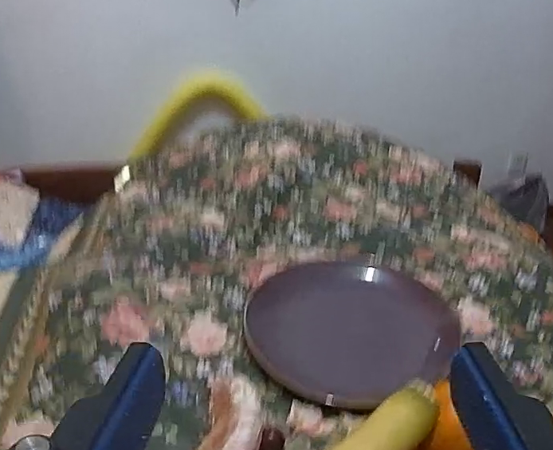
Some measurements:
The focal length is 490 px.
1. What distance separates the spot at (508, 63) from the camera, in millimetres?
1655 millimetres
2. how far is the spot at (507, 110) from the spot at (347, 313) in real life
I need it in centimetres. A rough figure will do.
164 centimetres
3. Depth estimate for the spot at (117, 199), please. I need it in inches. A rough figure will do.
31 inches
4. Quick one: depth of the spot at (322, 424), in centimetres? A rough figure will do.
34 centimetres
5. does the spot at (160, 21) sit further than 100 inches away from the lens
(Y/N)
N
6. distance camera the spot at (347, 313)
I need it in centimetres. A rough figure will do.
45 centimetres
